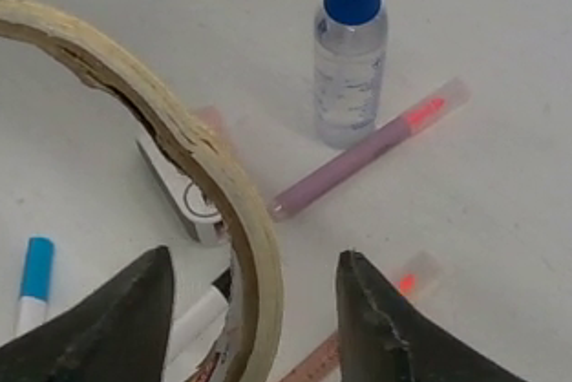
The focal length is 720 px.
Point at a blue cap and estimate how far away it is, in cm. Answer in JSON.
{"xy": [41, 251], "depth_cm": 33.7}
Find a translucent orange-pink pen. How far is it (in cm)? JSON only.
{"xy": [419, 275], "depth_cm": 32.8}
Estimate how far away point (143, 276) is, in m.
0.123
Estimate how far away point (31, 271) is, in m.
0.331
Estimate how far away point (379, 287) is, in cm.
12.0
